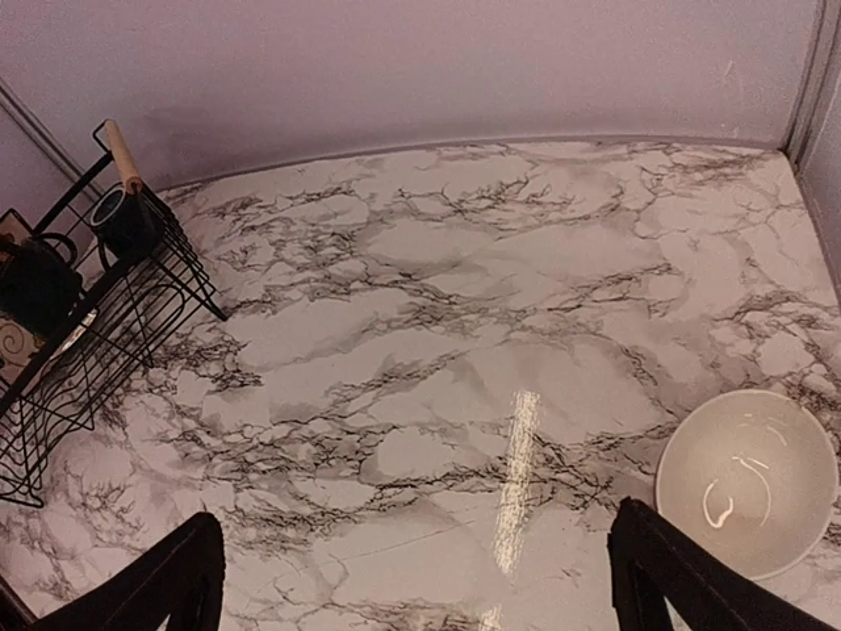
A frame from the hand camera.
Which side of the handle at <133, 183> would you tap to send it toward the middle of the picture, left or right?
left
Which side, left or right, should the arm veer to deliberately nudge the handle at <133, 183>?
left
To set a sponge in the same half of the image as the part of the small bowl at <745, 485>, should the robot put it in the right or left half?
right
